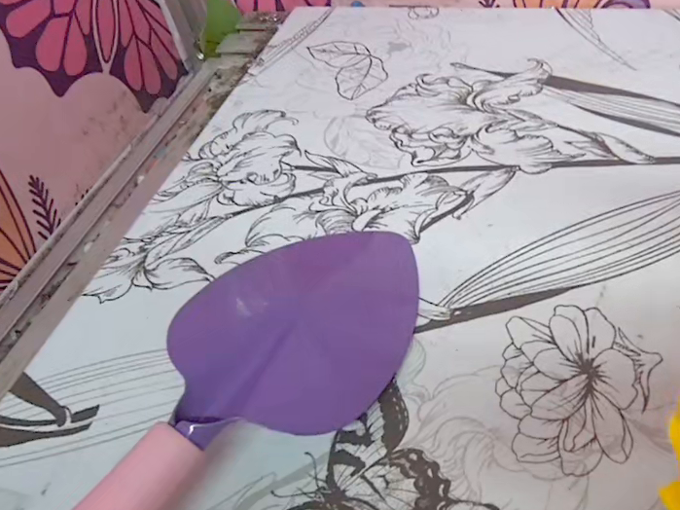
Estimate the distance between the camera and pixel 413,459. Answer in m. Answer: 0.207 m
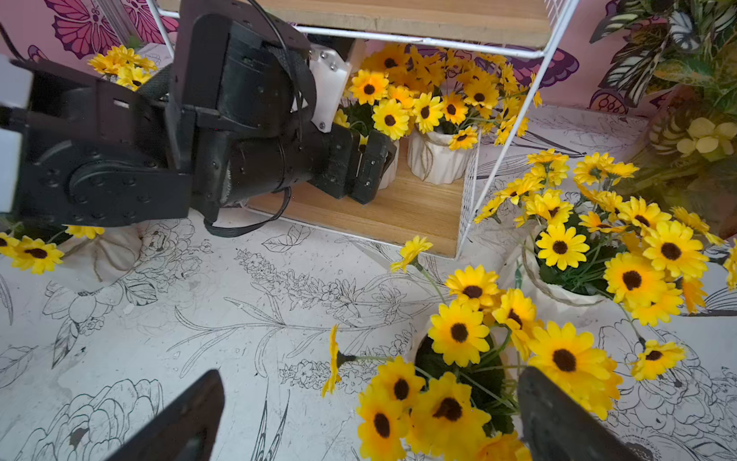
Estimate the distance between the camera and pixel 459,232. Answer in m. Answer: 0.402 m
